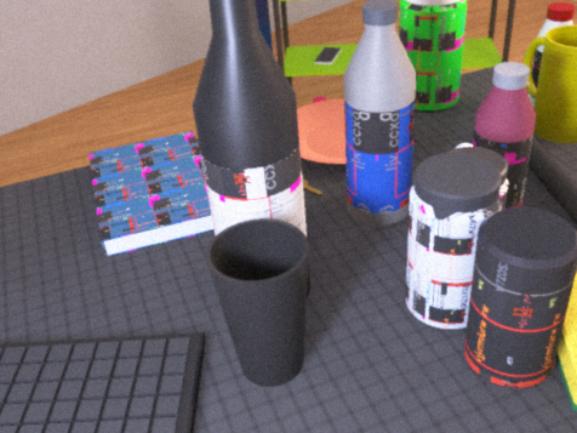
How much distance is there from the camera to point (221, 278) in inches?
17.03

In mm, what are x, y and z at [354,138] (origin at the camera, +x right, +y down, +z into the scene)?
(61, -72, 608)

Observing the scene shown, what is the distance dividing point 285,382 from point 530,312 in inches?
7.36

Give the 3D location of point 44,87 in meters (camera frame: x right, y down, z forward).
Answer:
(-1.021, -0.537, 2.752)

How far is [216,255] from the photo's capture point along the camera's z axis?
1.531 feet

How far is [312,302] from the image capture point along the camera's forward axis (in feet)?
1.872

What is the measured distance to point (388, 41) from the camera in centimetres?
56.0

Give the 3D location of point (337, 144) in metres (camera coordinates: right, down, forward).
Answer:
(0.058, -0.085, 0.778)

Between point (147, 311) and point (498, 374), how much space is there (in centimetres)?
29.7

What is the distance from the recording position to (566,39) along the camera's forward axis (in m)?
0.744

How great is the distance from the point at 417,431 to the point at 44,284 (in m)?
0.368

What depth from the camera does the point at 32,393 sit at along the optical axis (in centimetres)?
49.4

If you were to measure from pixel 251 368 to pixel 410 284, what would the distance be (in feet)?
0.475

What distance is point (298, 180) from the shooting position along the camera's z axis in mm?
505

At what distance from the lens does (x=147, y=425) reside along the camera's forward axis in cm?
46.0

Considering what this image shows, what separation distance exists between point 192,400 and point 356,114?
0.934ft

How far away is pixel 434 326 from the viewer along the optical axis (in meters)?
0.537
